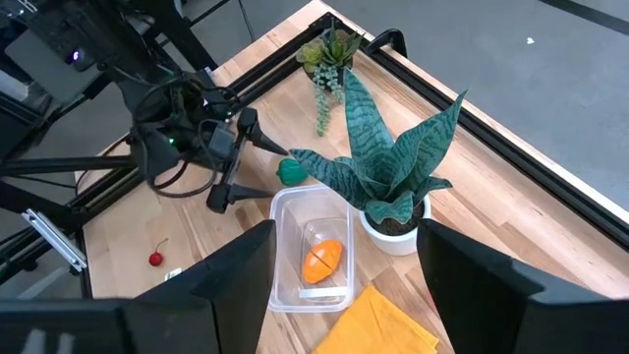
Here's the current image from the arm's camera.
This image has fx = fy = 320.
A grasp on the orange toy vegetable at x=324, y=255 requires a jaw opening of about 45 mm.
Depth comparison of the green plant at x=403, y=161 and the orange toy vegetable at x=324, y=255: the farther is the orange toy vegetable.
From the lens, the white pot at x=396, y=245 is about 426 mm away.
